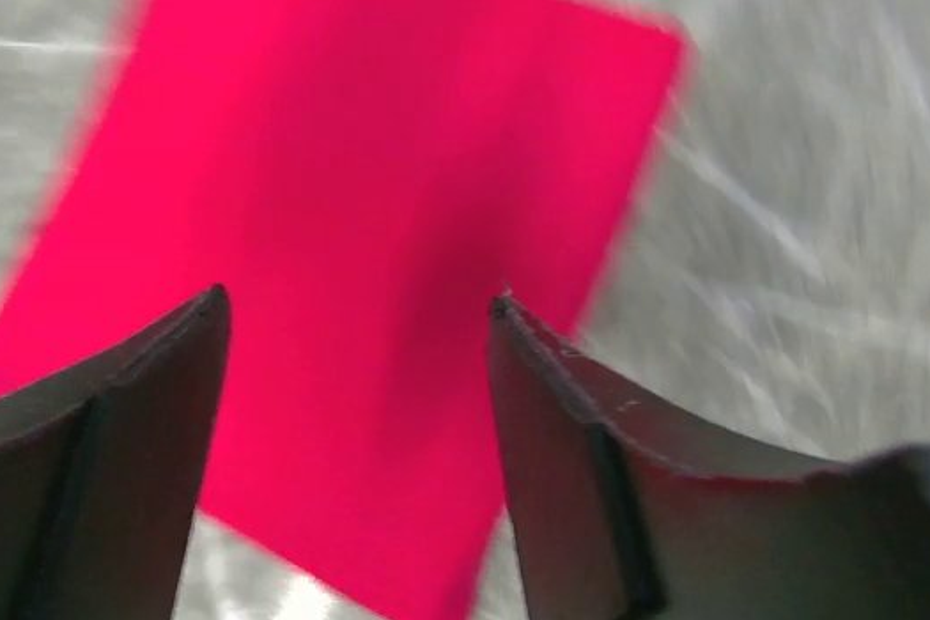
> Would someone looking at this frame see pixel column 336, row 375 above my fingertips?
no
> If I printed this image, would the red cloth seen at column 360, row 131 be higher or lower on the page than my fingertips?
higher
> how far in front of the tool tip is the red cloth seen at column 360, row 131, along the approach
12.1 centimetres
